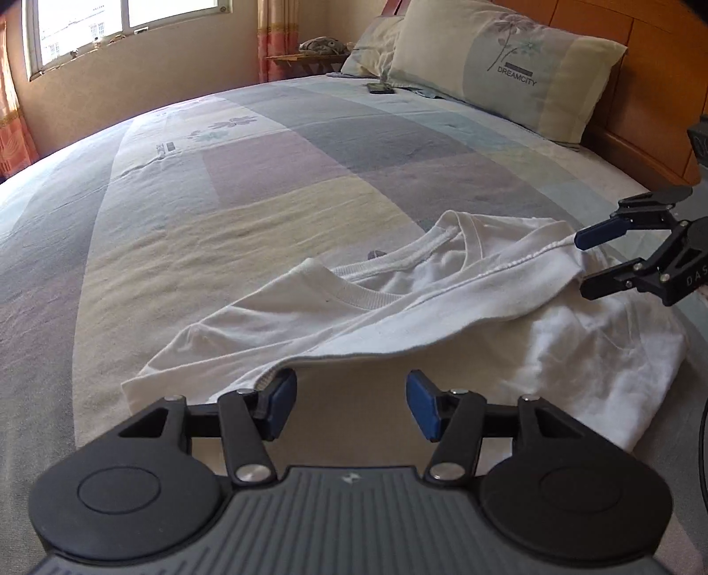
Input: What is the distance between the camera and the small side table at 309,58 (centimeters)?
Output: around 129.2 cm
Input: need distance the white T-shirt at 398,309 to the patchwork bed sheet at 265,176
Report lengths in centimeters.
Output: around 27.4 cm
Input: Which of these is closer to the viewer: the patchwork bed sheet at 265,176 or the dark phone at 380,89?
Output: the patchwork bed sheet
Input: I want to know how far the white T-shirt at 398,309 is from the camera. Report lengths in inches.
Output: around 8.9 in
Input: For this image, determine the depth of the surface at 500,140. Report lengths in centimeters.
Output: around 55.1 cm
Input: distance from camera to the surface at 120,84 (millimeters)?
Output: around 1309 mm
